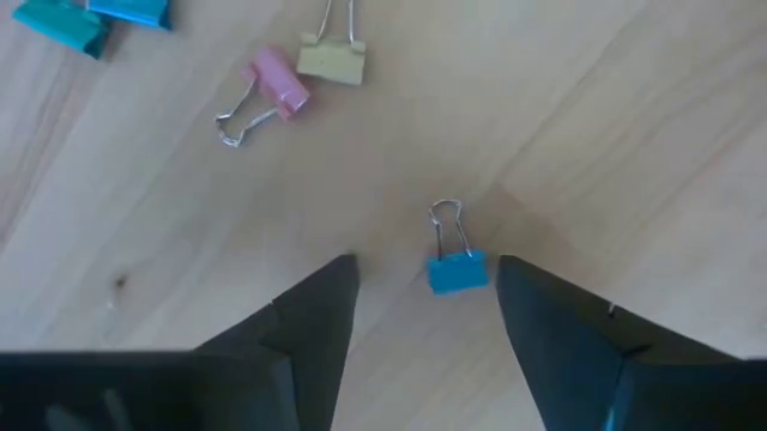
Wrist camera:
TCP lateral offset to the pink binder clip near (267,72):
left: 3 cm
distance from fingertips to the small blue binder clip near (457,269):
2 cm
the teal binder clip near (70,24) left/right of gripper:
left
